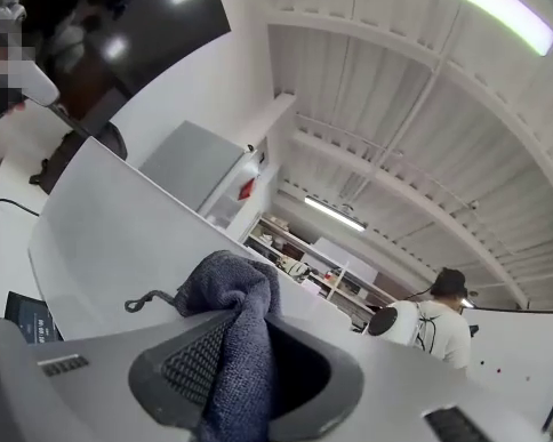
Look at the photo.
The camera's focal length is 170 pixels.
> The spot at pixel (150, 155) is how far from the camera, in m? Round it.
0.9 m
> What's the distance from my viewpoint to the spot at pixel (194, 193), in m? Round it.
0.8 m
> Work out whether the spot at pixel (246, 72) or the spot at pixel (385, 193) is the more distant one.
the spot at pixel (385, 193)
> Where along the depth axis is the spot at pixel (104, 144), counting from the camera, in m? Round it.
0.4 m
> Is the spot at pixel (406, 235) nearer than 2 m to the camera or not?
no
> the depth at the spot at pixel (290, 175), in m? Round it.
3.6 m
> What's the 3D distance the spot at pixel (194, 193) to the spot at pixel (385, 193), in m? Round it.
2.7 m
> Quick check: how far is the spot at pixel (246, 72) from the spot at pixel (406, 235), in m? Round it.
3.6 m
